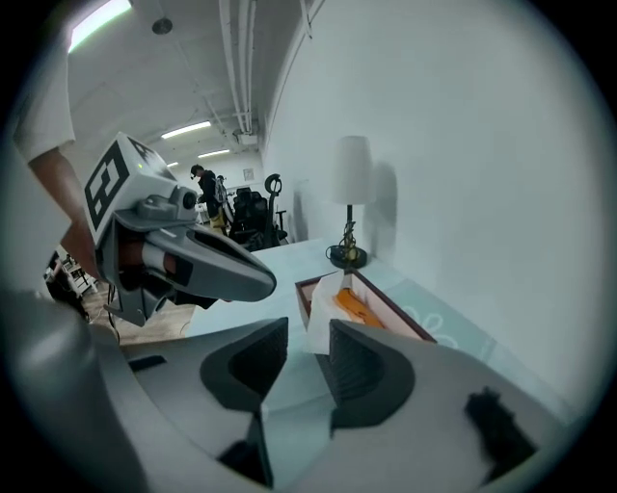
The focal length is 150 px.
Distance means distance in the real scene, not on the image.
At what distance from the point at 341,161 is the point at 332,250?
29.1 centimetres

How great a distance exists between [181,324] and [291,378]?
187.1 centimetres

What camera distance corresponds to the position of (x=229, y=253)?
0.140 m

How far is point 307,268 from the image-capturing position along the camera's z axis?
1.588ft

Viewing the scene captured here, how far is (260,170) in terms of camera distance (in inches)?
168.18

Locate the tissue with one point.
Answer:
(323, 310)

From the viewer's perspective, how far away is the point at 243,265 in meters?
0.107

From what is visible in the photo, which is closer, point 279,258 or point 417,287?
point 417,287

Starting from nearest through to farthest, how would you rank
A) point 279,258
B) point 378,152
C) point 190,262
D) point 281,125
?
point 190,262
point 378,152
point 279,258
point 281,125

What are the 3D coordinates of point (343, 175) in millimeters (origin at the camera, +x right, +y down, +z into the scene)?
(88, -176, 341)

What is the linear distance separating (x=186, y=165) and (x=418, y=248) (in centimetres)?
596.1

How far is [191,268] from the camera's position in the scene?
0.080 meters

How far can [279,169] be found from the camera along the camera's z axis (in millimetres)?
1981

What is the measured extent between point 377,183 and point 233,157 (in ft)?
16.918

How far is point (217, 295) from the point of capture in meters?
0.091

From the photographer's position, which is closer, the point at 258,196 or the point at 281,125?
the point at 281,125

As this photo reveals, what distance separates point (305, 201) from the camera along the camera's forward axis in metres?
1.188

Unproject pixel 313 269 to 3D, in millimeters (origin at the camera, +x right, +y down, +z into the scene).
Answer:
(16, 78, 477)
